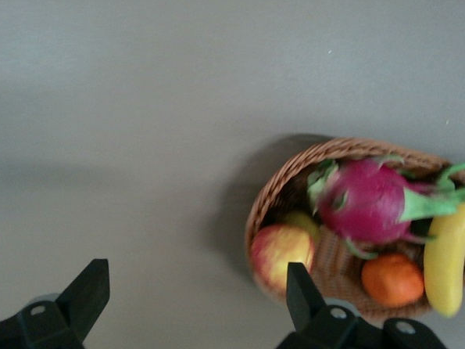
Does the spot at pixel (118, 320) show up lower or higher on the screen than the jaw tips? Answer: lower
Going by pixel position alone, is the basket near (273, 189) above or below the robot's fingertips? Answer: above
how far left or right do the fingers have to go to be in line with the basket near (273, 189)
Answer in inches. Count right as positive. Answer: 2.9
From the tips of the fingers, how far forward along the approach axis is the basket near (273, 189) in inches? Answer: 7.5
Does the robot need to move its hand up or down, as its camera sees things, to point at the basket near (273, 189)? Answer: up
